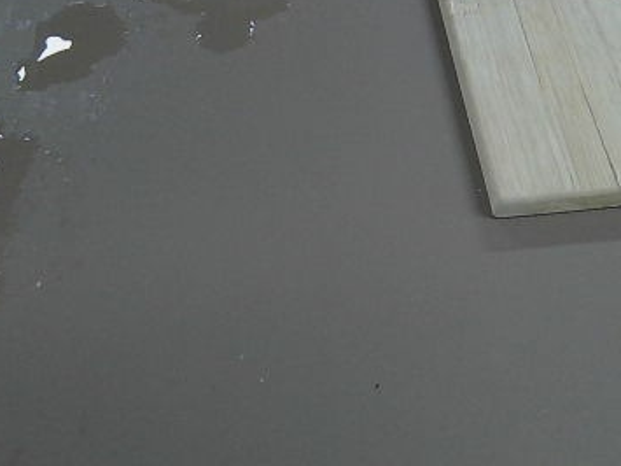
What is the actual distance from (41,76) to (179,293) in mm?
176

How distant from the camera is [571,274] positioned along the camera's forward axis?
0.396 metres

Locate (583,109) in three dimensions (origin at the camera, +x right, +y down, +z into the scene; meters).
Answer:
(0.150, -0.068, 0.432)

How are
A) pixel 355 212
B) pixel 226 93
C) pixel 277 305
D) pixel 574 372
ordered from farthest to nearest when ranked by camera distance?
pixel 226 93, pixel 355 212, pixel 277 305, pixel 574 372

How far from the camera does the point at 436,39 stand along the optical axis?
48.9cm

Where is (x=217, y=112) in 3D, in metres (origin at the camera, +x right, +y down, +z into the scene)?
(-0.053, -0.068, 0.464)

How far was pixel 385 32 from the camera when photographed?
49.3 centimetres

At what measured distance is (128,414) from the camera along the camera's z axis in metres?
0.370

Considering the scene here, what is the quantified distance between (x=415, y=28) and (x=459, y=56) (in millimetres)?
46

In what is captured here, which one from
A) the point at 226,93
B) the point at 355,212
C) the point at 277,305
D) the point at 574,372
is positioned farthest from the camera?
the point at 226,93

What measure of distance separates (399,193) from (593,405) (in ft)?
0.472

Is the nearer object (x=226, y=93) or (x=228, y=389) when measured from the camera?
(x=228, y=389)

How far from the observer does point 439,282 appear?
0.397 meters

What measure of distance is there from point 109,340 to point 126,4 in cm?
23.4

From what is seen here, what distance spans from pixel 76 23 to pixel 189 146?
127 mm

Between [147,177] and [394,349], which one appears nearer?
[394,349]

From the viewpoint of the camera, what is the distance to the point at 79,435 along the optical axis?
0.366m

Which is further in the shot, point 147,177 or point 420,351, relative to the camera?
point 147,177

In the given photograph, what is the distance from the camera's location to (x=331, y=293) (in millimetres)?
398

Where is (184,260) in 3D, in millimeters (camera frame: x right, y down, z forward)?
(-63, 13, 412)

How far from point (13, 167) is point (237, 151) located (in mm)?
120

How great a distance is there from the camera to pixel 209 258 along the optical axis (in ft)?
1.351

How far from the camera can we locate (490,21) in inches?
18.60
